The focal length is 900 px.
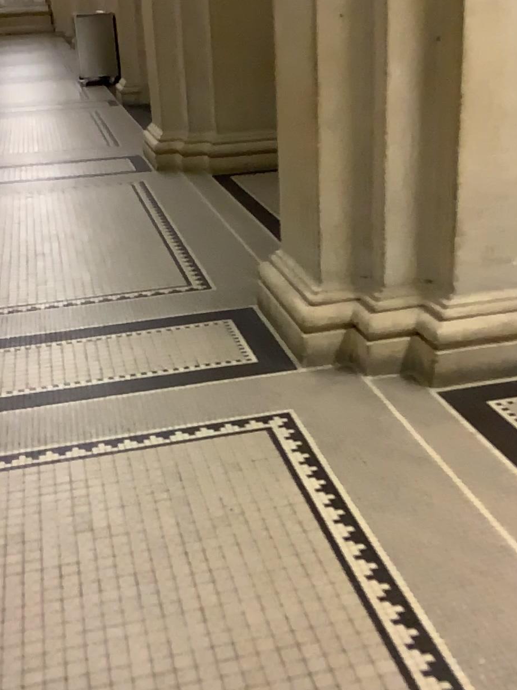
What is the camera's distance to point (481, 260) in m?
2.98

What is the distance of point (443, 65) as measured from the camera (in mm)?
2764

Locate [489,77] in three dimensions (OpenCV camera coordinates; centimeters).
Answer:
(71, -82, 274)

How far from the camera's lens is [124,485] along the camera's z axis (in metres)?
2.52

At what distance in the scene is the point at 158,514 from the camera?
7.78 ft

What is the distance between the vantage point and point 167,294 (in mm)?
4046

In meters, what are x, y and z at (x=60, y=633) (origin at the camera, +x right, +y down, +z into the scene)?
(-0.43, 0.63, 1.94)

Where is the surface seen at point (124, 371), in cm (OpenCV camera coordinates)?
(-49, 10, 331)

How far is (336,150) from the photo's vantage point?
302cm

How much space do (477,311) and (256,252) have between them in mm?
1752

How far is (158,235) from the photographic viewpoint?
4857 millimetres

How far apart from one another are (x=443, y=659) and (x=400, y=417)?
111cm

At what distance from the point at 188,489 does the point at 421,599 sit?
2.49 feet

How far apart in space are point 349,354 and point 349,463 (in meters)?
0.68

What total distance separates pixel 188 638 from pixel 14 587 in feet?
1.53

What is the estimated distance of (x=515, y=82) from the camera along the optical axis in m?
2.77

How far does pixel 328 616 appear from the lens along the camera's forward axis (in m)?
1.96
